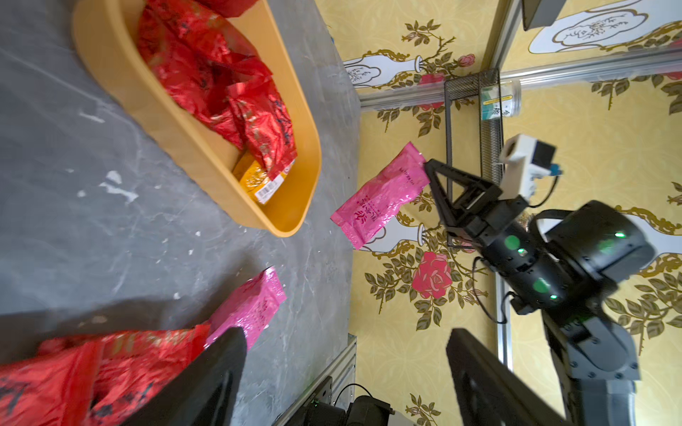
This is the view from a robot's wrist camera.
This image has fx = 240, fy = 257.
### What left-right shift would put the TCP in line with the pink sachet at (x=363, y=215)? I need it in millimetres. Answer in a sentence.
Seen from the wrist camera, the pink sachet at (x=363, y=215) is offset from the fingertips by 27mm right.

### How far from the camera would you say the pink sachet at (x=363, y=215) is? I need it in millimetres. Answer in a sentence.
The pink sachet at (x=363, y=215) sits 301mm from the camera.

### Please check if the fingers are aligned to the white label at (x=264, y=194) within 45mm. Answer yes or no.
no

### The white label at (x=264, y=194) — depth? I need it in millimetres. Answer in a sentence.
Relative to the camera, the white label at (x=264, y=194) sits at a depth of 298mm.

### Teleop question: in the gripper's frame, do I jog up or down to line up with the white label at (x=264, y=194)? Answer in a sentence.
In the gripper's frame, the vertical direction toward the white label at (x=264, y=194) is down.

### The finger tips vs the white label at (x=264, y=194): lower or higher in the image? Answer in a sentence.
In the image, the finger tips appear lower than the white label at (x=264, y=194).

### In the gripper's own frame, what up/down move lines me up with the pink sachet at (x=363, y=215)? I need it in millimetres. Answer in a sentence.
In the gripper's frame, the vertical correction needed to align with the pink sachet at (x=363, y=215) is 57mm down.

